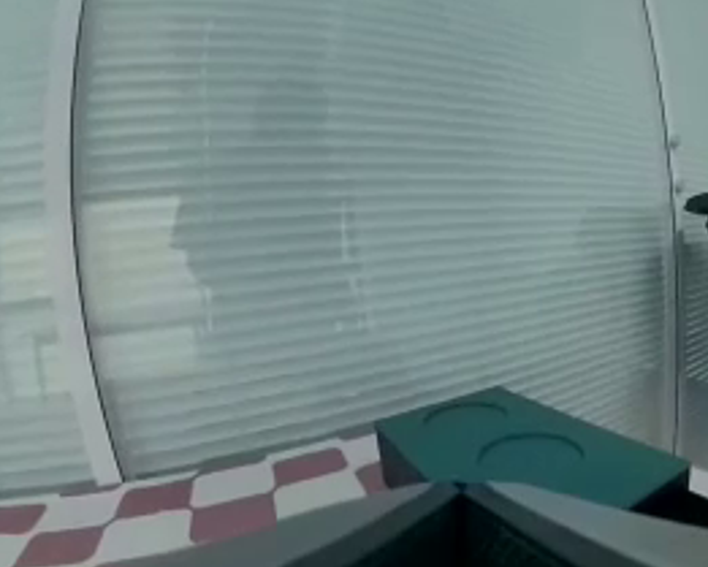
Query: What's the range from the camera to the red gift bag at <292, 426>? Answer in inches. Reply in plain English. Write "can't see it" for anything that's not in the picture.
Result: can't see it
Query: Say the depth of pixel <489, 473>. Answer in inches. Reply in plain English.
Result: The camera is 9.9 in from pixel <489, 473>.
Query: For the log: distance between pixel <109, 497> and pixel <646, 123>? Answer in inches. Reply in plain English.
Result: ~42.3 in
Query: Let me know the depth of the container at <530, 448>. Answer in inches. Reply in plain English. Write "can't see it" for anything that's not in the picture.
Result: It's about 10.7 in away.
